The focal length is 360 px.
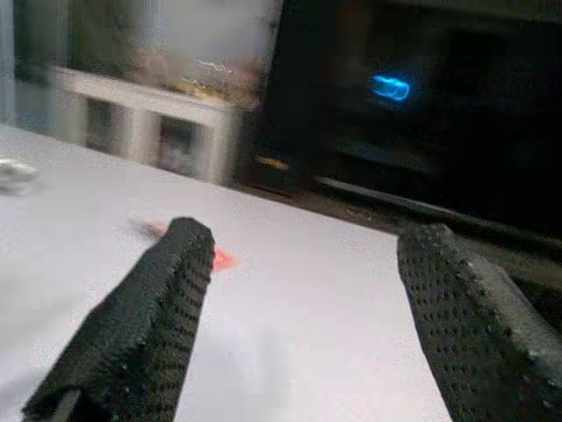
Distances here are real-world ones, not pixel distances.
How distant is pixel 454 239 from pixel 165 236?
6.9cm

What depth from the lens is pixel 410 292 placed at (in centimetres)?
9.5

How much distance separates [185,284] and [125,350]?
0.023 meters

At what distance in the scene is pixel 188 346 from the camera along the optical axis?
8.0 centimetres

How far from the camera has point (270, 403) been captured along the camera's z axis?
0.312 metres

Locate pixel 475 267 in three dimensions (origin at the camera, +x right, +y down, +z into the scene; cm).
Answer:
(4.0, 1.2, 7.2)

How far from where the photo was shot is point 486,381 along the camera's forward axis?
6.3cm

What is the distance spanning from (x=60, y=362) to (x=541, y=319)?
79 millimetres

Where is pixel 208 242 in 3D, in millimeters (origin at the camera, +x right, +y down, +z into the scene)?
(-19, 9, 95)

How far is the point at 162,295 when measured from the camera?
0.063m

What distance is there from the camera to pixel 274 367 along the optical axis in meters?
0.353

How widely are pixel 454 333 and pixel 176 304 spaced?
0.057 m

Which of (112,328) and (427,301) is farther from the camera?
(427,301)

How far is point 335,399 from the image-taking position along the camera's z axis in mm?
331

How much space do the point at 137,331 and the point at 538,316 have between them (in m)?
0.068

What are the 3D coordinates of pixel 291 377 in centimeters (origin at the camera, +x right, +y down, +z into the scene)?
(1.2, 16.7, 34.7)

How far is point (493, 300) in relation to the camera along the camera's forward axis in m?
0.064

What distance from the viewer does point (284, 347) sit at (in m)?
0.385

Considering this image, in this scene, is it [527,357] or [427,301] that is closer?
[527,357]

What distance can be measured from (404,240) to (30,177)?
0.793 m
